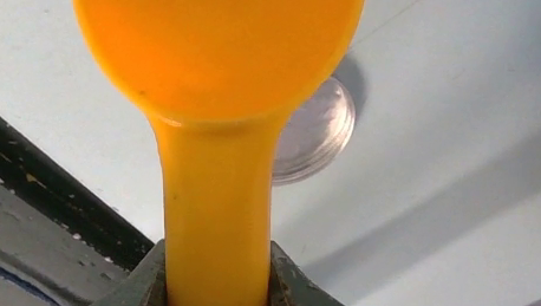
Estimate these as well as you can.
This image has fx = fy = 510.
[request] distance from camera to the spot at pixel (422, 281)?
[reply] Around 49.0 centimeters.
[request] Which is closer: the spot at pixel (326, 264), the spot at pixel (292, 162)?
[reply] Looks like the spot at pixel (292, 162).
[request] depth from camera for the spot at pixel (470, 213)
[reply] Maybe 44.0 centimeters.
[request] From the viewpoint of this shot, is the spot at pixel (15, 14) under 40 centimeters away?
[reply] Yes
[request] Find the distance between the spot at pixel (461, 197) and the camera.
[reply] Approximately 42.3 centimeters.
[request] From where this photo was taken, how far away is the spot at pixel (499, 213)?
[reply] Approximately 45.2 centimeters.
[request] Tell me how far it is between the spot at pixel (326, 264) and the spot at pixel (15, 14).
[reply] Straight line: 30.3 centimeters.
